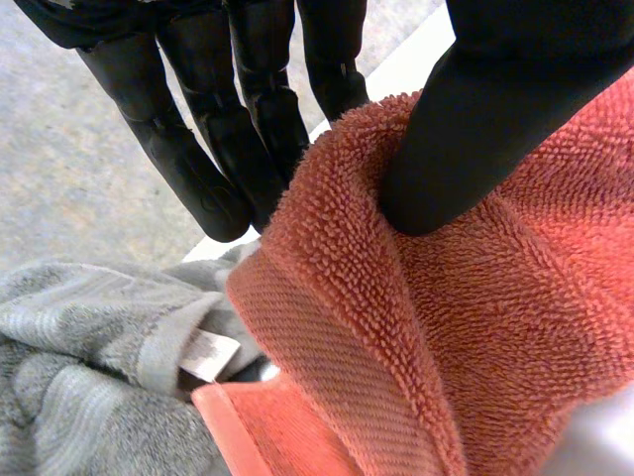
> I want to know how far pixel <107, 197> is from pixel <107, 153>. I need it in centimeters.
roughly 6.3 cm
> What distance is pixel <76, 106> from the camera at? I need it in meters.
roughly 0.509 m
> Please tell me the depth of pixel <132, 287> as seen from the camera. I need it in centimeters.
roughly 26.3 cm
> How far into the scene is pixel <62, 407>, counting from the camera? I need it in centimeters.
roughly 18.3 cm
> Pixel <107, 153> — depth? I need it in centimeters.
roughly 53.9 cm
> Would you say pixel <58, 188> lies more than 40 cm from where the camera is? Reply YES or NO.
YES
